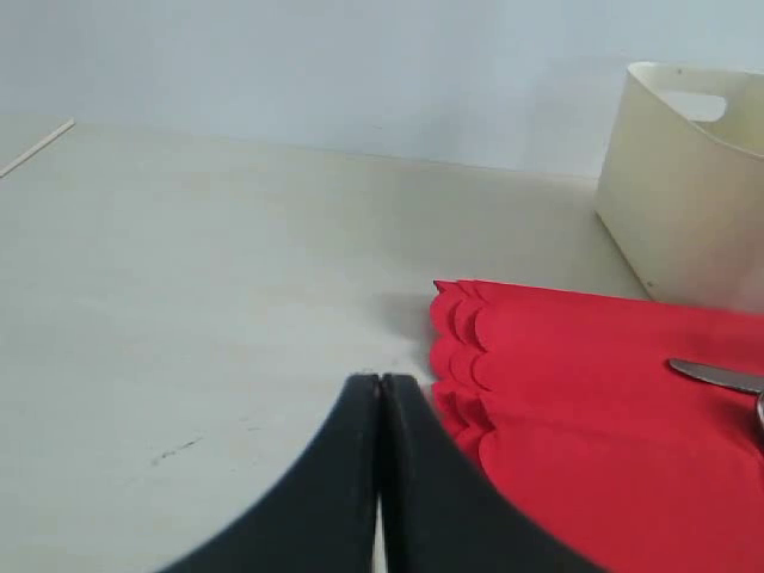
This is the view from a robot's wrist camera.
(1) How far would my fingertips travel in a straight line to get to the red cloth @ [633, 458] in cm? Roughly is fine.
Solution: 26
